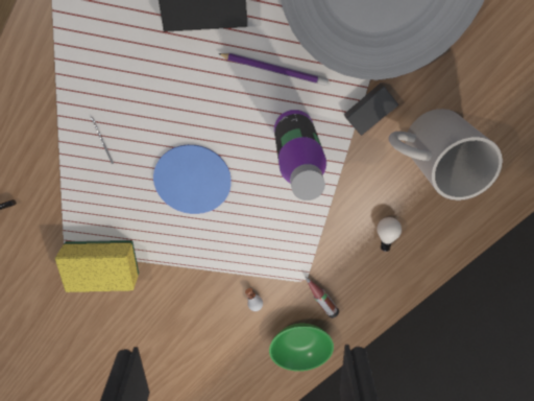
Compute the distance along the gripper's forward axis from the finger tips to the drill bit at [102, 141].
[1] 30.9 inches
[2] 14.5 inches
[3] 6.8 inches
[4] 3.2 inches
[2]
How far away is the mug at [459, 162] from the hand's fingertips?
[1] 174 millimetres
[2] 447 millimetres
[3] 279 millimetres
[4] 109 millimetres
[2]
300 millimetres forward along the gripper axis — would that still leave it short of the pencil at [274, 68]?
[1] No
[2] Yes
[2]
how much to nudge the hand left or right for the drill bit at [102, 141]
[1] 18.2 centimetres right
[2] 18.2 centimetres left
[2]
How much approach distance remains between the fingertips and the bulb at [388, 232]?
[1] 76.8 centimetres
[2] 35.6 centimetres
[2]
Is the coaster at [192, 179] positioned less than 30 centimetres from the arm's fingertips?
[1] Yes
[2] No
[2]
